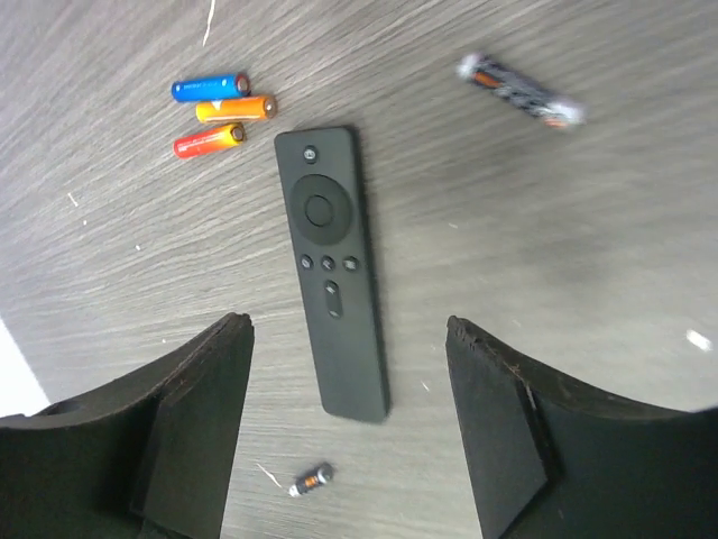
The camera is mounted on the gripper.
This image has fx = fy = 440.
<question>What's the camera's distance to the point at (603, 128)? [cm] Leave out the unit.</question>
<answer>14.3</answer>
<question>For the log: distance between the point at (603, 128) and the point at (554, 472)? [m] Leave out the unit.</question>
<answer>0.117</answer>
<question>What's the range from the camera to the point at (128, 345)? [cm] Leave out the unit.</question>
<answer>35.1</answer>
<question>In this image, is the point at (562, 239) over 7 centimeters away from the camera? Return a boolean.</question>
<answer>True</answer>
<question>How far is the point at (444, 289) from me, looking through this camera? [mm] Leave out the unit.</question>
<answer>194</answer>
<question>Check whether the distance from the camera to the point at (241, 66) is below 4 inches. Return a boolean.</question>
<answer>False</answer>
